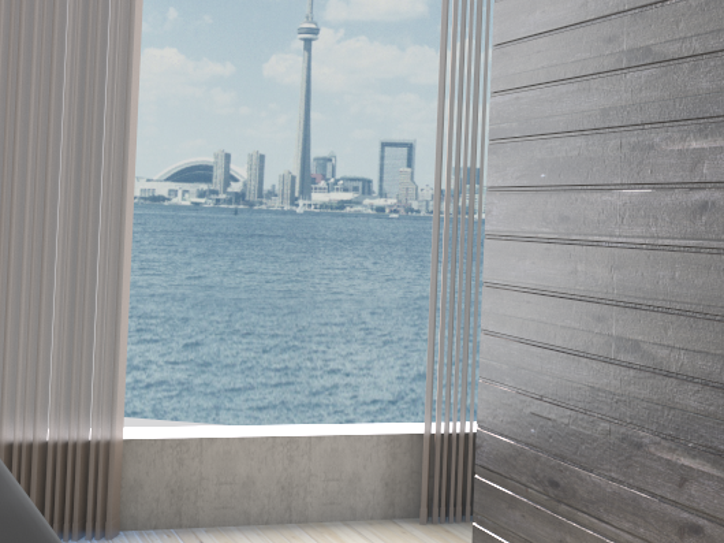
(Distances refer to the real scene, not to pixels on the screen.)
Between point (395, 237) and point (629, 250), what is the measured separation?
30.1 m

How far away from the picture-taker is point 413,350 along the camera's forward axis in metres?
32.8

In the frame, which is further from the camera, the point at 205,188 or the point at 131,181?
the point at 205,188

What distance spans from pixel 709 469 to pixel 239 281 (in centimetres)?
3141

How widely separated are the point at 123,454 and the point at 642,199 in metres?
1.71

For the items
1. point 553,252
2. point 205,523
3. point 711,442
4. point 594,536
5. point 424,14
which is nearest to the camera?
point 711,442

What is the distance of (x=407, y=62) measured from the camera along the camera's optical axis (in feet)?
107

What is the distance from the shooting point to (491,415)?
10.5ft

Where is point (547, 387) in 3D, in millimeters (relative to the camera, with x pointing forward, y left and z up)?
(2915, -440, -275)

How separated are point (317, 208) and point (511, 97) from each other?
30017 millimetres

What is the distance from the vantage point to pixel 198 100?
3348 cm

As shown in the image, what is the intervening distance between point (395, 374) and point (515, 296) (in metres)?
29.9

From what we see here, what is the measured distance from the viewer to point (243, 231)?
3342 cm

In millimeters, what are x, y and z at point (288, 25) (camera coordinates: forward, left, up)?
(33002, 2013, 6773)

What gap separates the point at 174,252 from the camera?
33746 millimetres

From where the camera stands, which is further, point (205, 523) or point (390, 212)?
point (390, 212)

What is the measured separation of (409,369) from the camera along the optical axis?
108ft

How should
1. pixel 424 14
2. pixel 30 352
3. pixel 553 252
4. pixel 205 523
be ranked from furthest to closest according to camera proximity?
pixel 424 14 > pixel 205 523 > pixel 30 352 > pixel 553 252

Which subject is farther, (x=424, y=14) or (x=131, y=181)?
(x=424, y=14)

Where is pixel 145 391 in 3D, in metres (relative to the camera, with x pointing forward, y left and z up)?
(34.02, 6.06, -3.35)

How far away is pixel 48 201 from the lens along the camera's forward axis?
3.28 metres

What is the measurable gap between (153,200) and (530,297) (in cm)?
3151

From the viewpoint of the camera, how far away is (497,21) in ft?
10.5
